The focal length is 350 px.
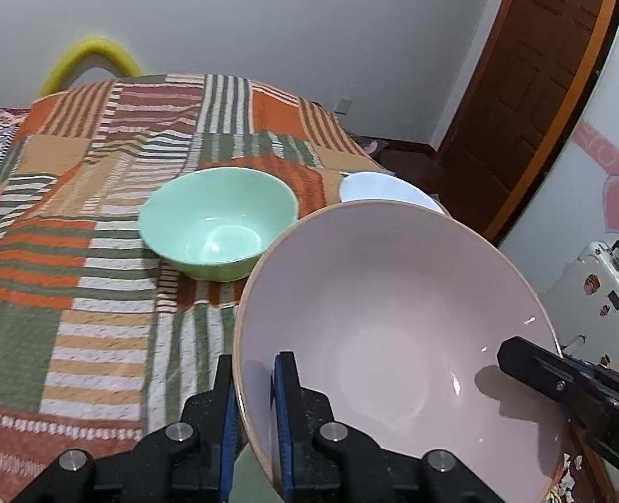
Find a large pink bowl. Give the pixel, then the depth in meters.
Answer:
[390,339], 0.166 meters

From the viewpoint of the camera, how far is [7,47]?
0.782 metres

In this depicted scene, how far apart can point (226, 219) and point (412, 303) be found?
0.234 metres

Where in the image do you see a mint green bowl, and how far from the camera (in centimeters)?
(218, 225), 35.0 centimeters

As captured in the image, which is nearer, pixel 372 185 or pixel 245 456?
pixel 245 456

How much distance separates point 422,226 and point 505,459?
121mm

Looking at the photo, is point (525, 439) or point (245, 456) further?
point (245, 456)

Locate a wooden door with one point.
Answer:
[538, 48]

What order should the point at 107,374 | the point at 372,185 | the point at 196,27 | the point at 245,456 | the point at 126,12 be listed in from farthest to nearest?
the point at 196,27, the point at 126,12, the point at 372,185, the point at 107,374, the point at 245,456

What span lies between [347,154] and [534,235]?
0.999m

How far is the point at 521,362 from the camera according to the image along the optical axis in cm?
13.7

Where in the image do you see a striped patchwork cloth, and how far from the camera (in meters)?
[59, 276], 0.264 meters

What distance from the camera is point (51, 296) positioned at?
0.816 feet

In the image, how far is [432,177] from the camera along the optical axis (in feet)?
6.944

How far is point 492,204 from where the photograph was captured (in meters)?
1.882

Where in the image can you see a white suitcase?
(607, 305)

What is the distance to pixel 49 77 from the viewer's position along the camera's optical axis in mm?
979

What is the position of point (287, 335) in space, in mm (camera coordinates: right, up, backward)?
(-8, -33, -134)

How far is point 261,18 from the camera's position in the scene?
1264 mm

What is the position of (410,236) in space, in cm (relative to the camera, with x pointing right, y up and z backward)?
(5.0, 0.8, -16.9)

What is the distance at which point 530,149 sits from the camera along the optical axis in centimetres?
161.2

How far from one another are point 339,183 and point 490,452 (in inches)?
14.93
